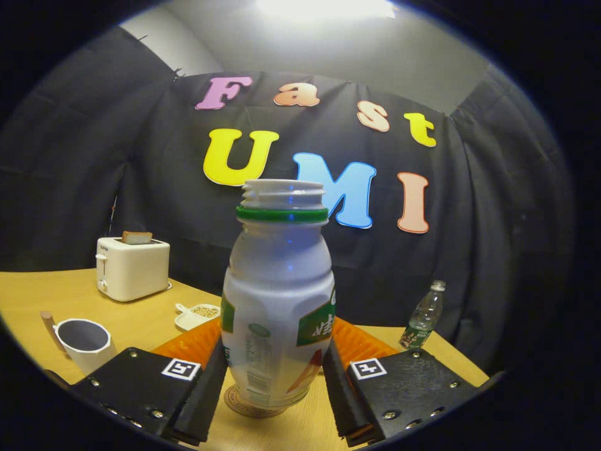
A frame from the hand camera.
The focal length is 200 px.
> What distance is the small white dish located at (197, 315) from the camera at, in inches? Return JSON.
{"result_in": 15}
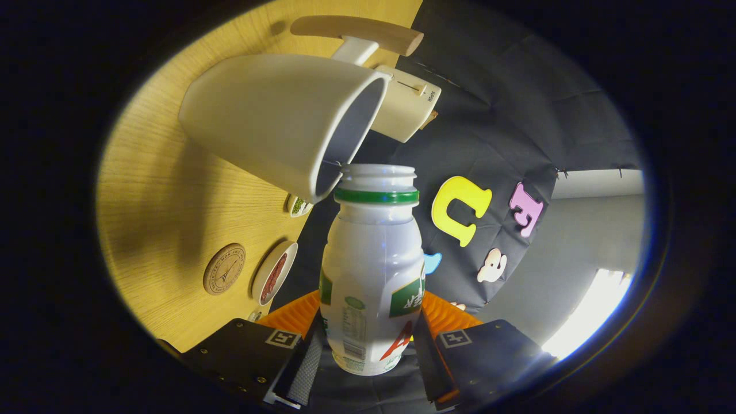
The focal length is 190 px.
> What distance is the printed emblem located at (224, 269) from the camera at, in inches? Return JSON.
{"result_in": 7}
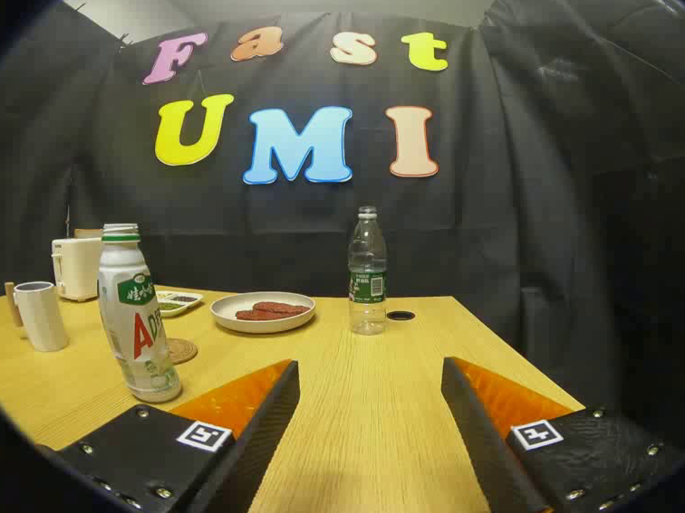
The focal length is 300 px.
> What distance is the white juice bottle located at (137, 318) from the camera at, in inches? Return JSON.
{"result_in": 8}
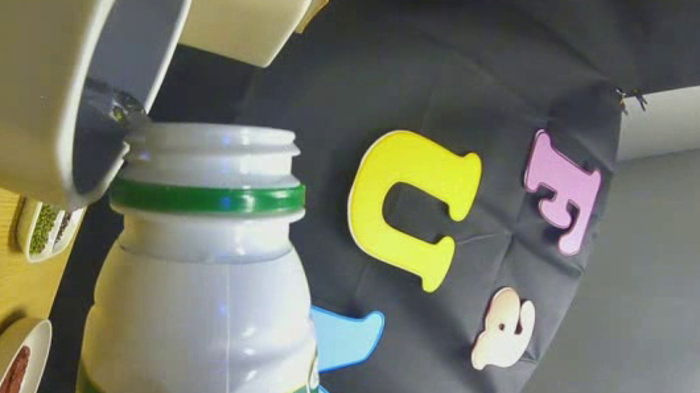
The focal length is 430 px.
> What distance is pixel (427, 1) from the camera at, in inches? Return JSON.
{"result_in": 42}
